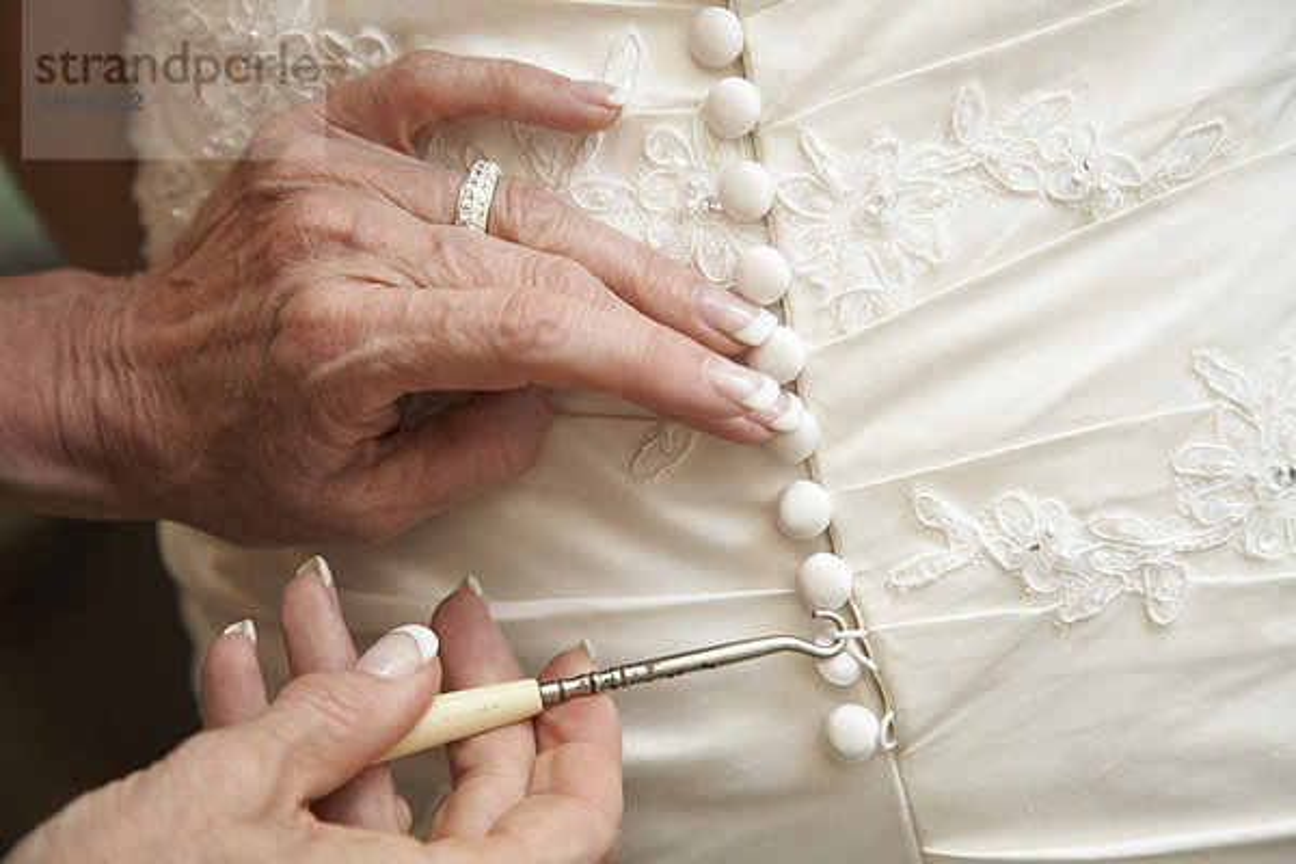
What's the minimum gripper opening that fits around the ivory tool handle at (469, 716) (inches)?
The ivory tool handle at (469, 716): about 0.4 inches.

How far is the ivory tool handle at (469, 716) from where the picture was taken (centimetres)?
About 27.3 centimetres.

